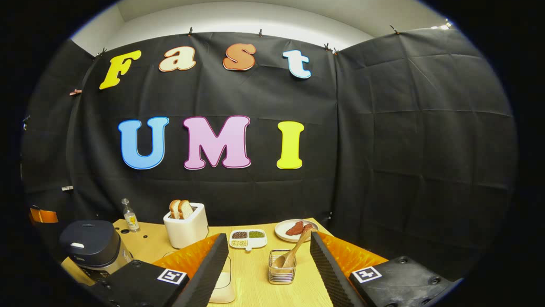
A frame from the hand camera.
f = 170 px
- How far apart, point to point, are the surface at (295, 85) and the surface at (304, 255) (centimetres)? Leave out the unit.
= 110.1
- Looking from the camera, how much further away is the surface at (295, 85) than the surface at (304, 255) (centimetres)? Leave out the unit.
= 55.8
- Does the camera see the surface at (328, 52) at a greater distance than the surface at (141, 72)?
= yep
- How far does the surface at (252, 164) lie from the point of view of this shot (centimetres)? Leave out the unit.
= 92.8
- For this image, is the surface at (301, 79) less than 59 cm away from the camera?
= nope
- Depth to the surface at (259, 121), please. Use centimetres. Leave out the unit.
= 95.1
